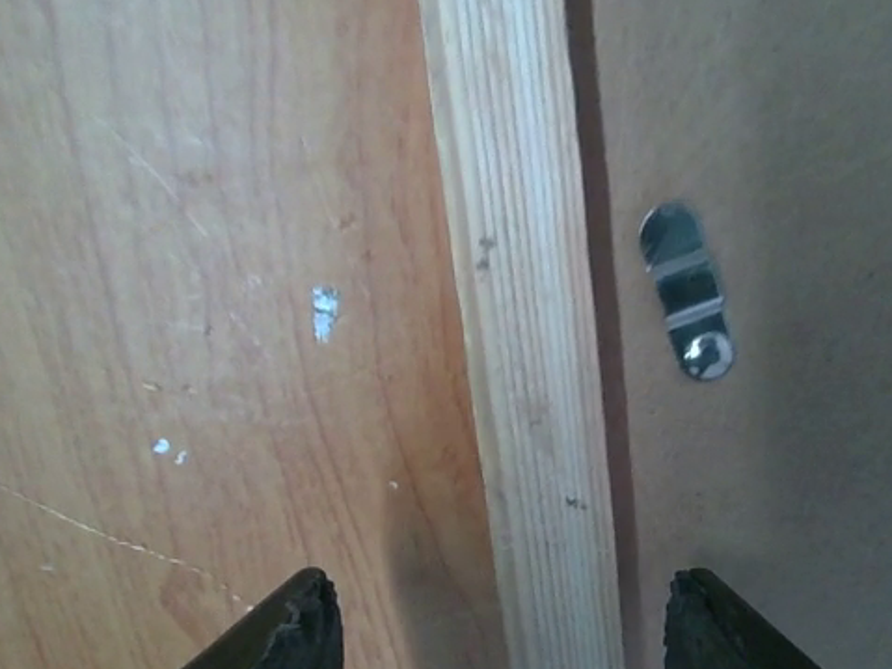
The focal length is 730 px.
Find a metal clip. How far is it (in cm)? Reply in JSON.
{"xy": [673, 243], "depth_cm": 9.8}
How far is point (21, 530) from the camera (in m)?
0.113
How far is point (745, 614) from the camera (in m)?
0.076
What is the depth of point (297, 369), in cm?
10.6
